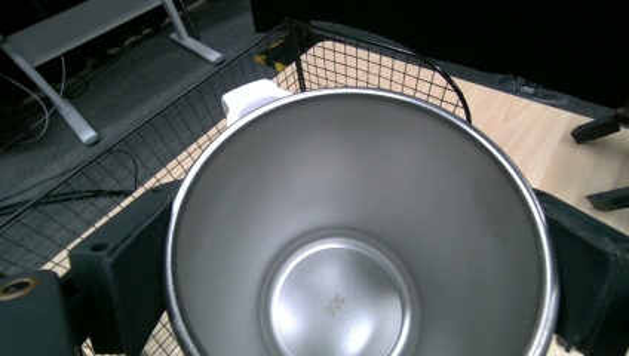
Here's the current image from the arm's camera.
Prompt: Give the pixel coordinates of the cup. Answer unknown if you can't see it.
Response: column 356, row 245

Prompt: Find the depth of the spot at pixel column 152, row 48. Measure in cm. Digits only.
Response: 195

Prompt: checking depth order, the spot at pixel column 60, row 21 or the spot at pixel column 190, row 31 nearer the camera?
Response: spot at pixel column 60, row 21

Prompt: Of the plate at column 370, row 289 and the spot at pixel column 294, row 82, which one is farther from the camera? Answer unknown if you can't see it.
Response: unknown

